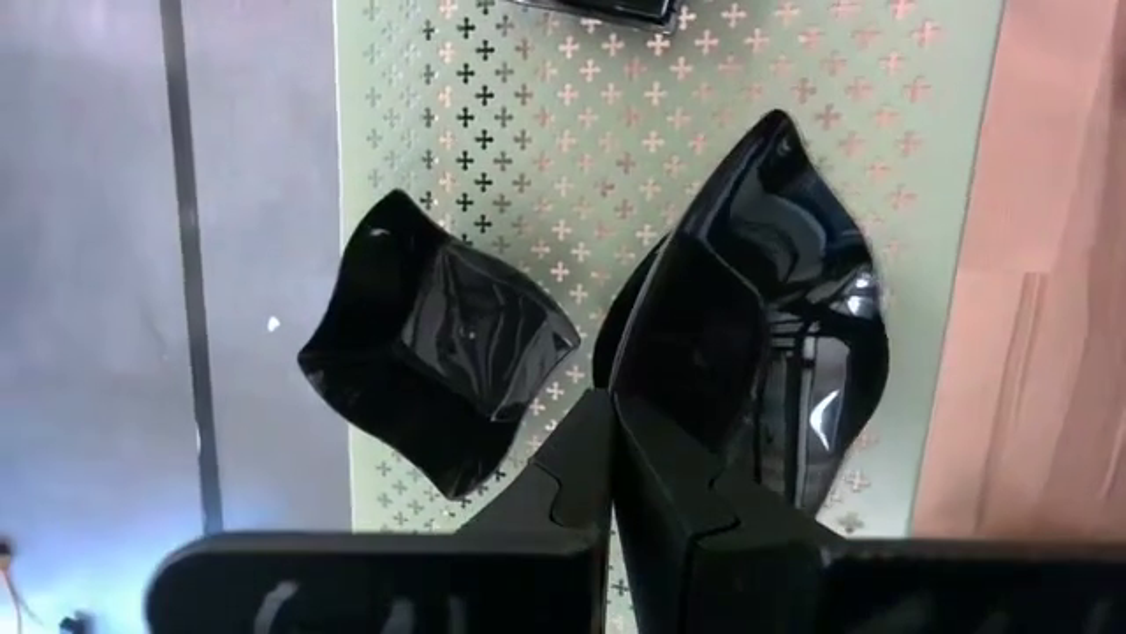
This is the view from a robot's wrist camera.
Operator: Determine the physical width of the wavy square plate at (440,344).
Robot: 83 mm.
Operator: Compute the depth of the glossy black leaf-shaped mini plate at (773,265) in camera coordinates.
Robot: 162 mm.
